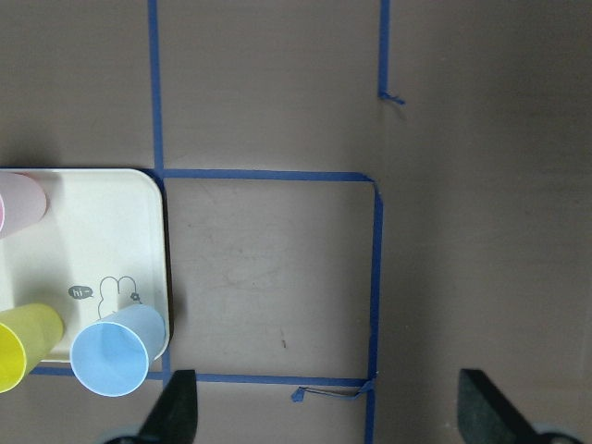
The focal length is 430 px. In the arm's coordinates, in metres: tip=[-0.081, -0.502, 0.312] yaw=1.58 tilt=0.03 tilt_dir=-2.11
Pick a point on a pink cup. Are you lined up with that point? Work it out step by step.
Pink cup: pixel (23, 203)
Going straight down, the gripper lands at: (318, 247)
Gap right in the picture ≈ -0.295 m
Gap up in the picture ≈ 0.058 m
Picture right, in the arm's axes = (cos(yaw), sin(yaw)) = (cos(1.58), sin(1.58)) = (-0.009, 1.000)
Picture up, in the arm's axes = (-sin(yaw), cos(yaw)) = (-1.000, -0.009)
Move = gap right × picture right + gap up × picture up = -0.295 × (-0.009, 1.000) + 0.058 × (-1.000, -0.009) = (-0.055, -0.296) m
Target = tip + move = (-0.081, -0.502) + (-0.055, -0.296) = (-0.136, -0.798) m
Length of the move = √((-0.055)² + (-0.296)²) = 0.301 m
Lined up (within 0.02 m)? 0.301 ≥ 0.02, so no
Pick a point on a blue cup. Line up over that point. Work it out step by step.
Blue cup: pixel (114, 351)
Going straight down, the gripper lands at: (318, 247)
Gap right in the picture ≈ -0.227 m
Gap up in the picture ≈ -0.109 m
Picture right, in the arm's axes = (cos(yaw), sin(yaw)) = (cos(1.58), sin(1.58)) = (-0.009, 1.000)
Picture up, in the arm's axes = (-sin(yaw), cos(yaw)) = (-1.000, -0.009)
Move = gap right × picture right + gap up × picture up = -0.227 × (-0.009, 1.000) + (-0.109) × (-1.000, -0.009) = (0.111, -0.226) m
Target = tip + move = (-0.081, -0.502) + (0.111, -0.226) = (0.030, -0.728) m
Length of the move = √(0.111² + (-0.226)²) = 0.252 m
Lined up already (within 0.02 m)? 0.252 ≥ 0.02, so no
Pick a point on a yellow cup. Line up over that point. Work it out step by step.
Yellow cup: pixel (31, 327)
Going straight down, the gripper lands at: (318, 247)
Gap right in the picture ≈ -0.296 m
Gap up in the picture ≈ -0.070 m
Picture right, in the arm's axes = (cos(yaw), sin(yaw)) = (cos(1.58), sin(1.58)) = (-0.009, 1.000)
Picture up, in the arm's axes = (-sin(yaw), cos(yaw)) = (-1.000, -0.009)
Move = gap right × picture right + gap up × picture up = -0.296 × (-0.009, 1.000) + (-0.070) × (-1.000, -0.009) = (0.073, -0.295) m
Target = tip + move = (-0.081, -0.502) + (0.073, -0.295) = (-0.008, -0.797) m
Length of the move = √(0.073² + (-0.295)²) = 0.304 m
Lined up already (within 0.02 m)? 0.304 ≥ 0.02, so no
